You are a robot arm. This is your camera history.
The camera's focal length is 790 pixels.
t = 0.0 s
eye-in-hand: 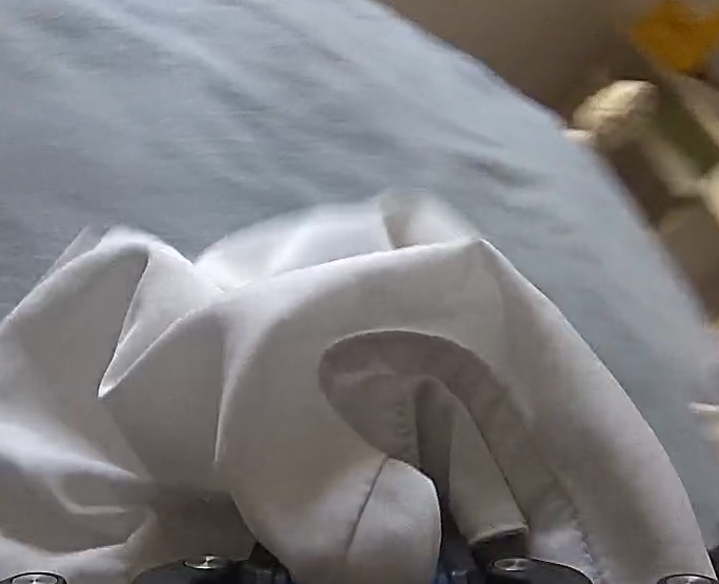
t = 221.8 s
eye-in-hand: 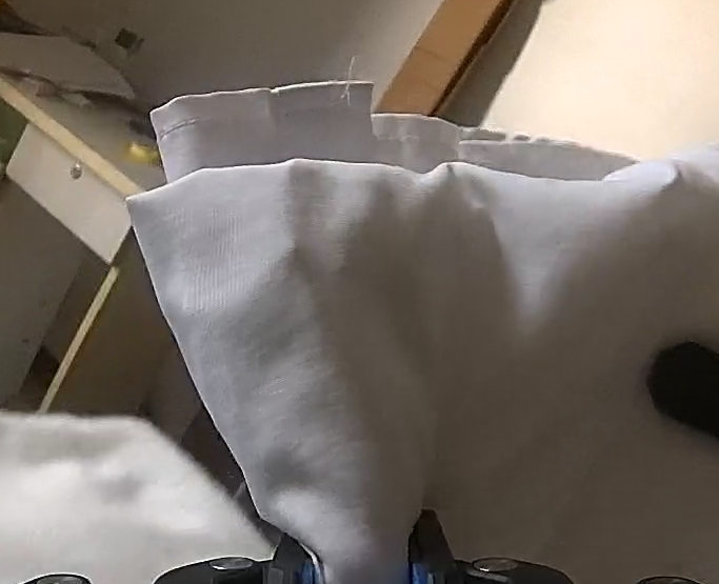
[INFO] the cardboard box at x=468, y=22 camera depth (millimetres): 1278
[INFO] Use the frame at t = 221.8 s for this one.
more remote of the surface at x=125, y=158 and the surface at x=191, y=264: surface at x=125, y=158
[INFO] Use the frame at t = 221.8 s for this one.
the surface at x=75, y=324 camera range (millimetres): 1409
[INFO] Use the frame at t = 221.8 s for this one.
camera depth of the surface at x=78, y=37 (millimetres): 1515
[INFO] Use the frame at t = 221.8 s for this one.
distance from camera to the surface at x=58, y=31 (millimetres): 1535
